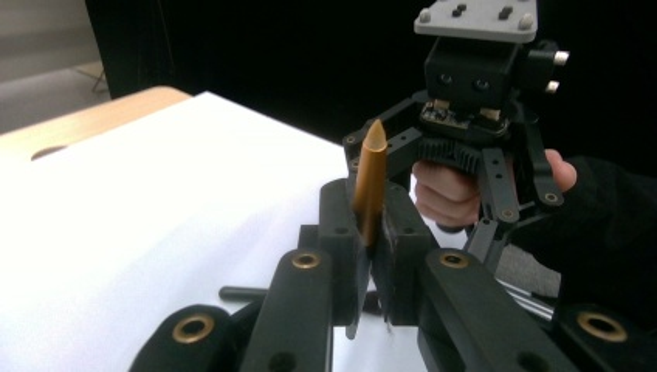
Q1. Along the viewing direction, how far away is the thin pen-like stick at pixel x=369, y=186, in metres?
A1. I'd say 0.084 m.

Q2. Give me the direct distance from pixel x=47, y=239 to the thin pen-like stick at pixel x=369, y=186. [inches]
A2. It's about 13.5 in.

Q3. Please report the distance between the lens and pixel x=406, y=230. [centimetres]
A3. It's 7.8 cm away.

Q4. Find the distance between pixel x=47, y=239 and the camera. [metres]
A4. About 0.299 m.

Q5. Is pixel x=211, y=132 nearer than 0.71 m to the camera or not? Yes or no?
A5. Yes.

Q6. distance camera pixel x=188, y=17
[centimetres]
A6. It's roughly 122.3 cm from the lens.

